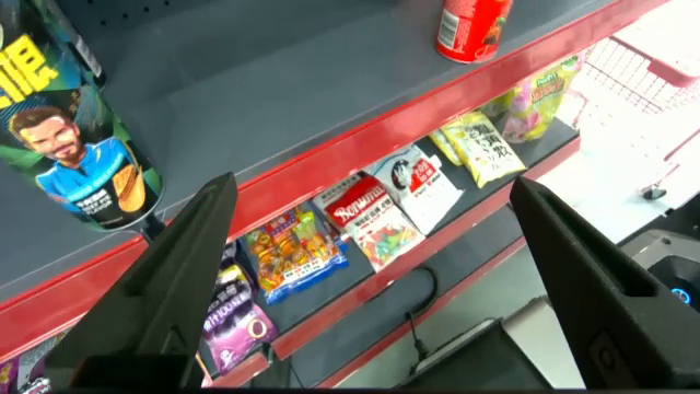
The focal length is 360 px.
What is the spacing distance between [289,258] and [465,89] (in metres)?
0.436

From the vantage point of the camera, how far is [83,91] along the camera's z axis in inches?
7.92

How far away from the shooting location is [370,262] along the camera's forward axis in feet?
2.277

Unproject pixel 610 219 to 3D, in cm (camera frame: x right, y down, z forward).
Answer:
(101.4, 7.0, 136.9)

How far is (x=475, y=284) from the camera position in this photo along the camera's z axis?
121.5 cm

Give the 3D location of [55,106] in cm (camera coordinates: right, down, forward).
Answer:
(-15.6, -5.0, 18.7)

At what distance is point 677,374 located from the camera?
0.063m

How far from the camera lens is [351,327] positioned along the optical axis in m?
1.093

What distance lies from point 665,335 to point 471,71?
338mm

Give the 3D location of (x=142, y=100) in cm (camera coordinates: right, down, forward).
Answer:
(-20.4, -10.0, 35.0)

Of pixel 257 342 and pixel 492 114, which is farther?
pixel 492 114

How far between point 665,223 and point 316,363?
35.83 inches

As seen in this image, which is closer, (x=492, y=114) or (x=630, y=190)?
(x=492, y=114)

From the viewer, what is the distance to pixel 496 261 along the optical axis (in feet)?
4.064

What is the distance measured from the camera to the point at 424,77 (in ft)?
1.180

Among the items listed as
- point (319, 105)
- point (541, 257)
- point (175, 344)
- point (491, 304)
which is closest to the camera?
point (175, 344)

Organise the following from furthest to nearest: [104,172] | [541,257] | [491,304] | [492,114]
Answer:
1. [491,304]
2. [492,114]
3. [104,172]
4. [541,257]

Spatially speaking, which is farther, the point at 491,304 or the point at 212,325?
the point at 491,304

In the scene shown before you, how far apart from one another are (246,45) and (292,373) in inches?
35.59

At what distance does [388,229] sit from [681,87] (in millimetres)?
655

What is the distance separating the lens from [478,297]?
119.1 centimetres

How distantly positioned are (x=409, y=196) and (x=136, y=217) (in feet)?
1.834

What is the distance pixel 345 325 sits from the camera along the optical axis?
1.092 meters
